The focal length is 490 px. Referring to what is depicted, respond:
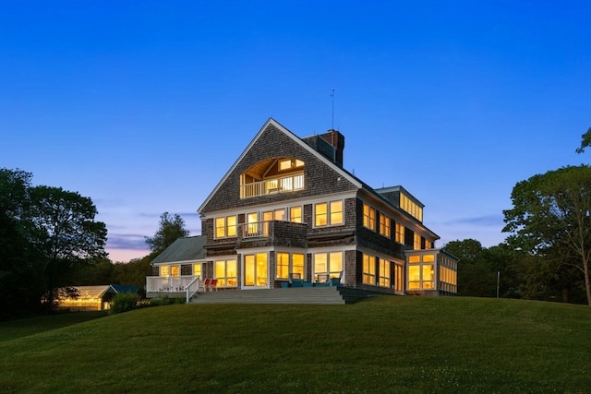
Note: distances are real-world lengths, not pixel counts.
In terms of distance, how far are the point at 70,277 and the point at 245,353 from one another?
4227cm

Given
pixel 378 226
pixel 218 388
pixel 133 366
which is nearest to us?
pixel 218 388

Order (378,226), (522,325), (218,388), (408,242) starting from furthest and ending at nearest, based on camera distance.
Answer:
(408,242) → (378,226) → (522,325) → (218,388)

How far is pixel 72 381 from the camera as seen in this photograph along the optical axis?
13.0m

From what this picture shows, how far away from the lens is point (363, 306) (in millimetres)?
21578

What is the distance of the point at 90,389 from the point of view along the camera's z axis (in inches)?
481

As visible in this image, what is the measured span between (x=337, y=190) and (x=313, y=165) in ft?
8.36

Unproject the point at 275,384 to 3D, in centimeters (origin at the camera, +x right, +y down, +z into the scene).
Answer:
(-48, 455, 1185)

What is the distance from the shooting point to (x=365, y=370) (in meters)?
12.5

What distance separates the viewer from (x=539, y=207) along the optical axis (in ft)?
130

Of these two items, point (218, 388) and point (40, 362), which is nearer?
point (218, 388)

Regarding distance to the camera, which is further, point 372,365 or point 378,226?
point 378,226

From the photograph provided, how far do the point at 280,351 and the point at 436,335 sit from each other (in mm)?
5233

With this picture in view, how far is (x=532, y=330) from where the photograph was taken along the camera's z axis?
16.7 meters

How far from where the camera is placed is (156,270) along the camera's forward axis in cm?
4447

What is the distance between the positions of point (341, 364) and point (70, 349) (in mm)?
9658

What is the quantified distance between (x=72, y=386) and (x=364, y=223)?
20382mm

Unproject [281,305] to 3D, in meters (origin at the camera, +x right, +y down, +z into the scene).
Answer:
(-0.66, 5.00, 22.39)

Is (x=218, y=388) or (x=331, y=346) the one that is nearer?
(x=218, y=388)

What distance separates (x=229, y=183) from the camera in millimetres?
35406

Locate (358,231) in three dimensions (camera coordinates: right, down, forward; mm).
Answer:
(3776, 2040, 29141)

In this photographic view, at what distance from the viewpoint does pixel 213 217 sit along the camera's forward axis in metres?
35.9

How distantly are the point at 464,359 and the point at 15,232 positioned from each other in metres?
38.5
